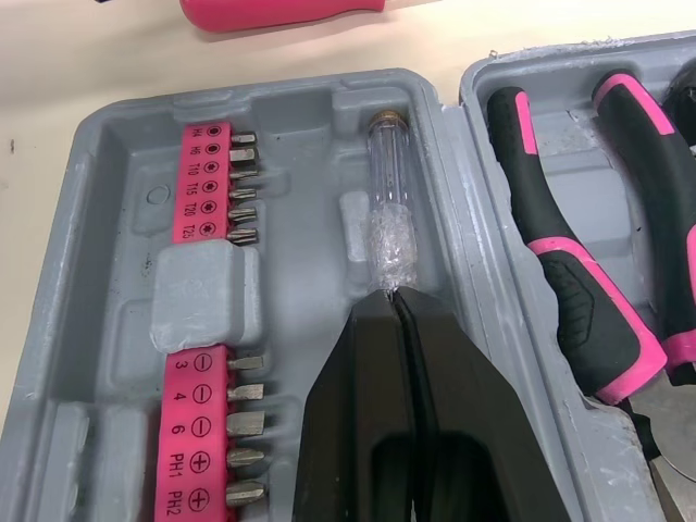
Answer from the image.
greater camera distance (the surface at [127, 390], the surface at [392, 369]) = The surface at [127, 390]
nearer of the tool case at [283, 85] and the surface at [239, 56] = The tool case at [283, 85]
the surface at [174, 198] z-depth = 15 cm
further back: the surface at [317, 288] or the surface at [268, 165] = The surface at [268, 165]
